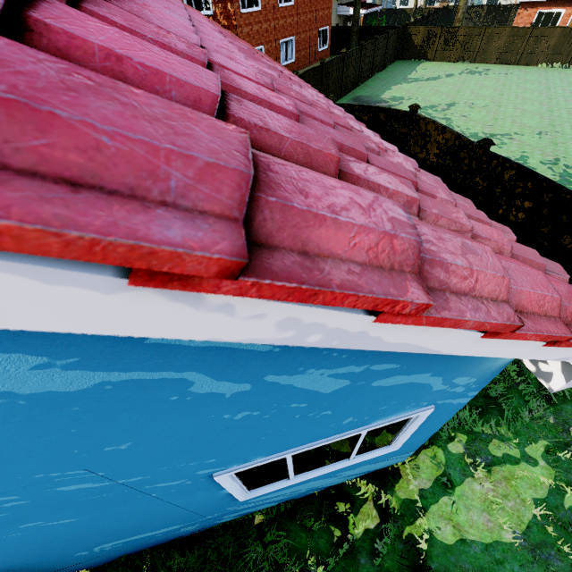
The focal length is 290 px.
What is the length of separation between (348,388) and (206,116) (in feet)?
5.36

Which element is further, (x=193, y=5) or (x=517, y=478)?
(x=193, y=5)

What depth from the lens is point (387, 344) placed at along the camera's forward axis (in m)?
0.79

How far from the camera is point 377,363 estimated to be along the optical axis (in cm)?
161

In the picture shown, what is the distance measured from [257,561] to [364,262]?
16.9 ft

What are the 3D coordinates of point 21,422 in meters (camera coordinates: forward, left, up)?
(1.11, 1.03, -0.53)

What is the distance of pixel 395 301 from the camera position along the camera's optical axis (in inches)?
24.9

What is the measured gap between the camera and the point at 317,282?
54cm

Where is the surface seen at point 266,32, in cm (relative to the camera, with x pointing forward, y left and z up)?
(1791, 120, 1586)

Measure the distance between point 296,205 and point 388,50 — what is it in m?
32.2

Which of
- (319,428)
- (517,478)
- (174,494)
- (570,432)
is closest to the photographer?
(319,428)

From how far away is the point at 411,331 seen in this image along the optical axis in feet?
2.52

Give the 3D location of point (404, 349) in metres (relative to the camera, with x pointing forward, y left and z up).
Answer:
(0.84, -0.35, -0.18)

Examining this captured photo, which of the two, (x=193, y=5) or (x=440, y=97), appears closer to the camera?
(x=193, y=5)

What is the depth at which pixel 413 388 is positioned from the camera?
2.10m

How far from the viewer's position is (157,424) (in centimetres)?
143

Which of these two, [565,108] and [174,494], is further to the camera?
[565,108]

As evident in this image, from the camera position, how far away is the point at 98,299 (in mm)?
427

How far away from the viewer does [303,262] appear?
56 cm

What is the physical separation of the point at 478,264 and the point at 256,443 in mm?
1847

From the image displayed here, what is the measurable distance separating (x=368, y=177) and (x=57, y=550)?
4.22 meters

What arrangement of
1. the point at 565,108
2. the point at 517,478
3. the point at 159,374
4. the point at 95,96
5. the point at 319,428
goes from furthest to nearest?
the point at 565,108 → the point at 517,478 → the point at 319,428 → the point at 159,374 → the point at 95,96

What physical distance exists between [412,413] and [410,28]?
114ft
